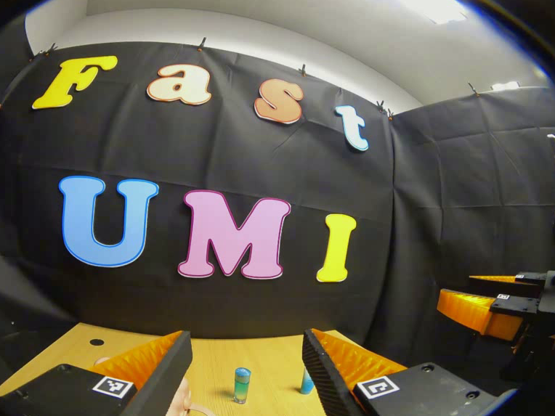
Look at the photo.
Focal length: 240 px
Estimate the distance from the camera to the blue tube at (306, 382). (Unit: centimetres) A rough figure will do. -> 45 centimetres.
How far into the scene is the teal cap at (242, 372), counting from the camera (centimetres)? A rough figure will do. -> 39 centimetres.
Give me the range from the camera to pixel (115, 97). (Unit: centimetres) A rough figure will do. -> 60 centimetres.
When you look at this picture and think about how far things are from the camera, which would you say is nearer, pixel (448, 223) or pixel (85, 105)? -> Pixel (85, 105).
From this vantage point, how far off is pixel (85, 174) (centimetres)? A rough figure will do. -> 56 centimetres.
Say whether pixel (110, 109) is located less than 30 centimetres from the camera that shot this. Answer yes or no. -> No.
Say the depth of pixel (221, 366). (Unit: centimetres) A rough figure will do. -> 58 centimetres.
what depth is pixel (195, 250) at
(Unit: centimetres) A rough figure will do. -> 70 centimetres.
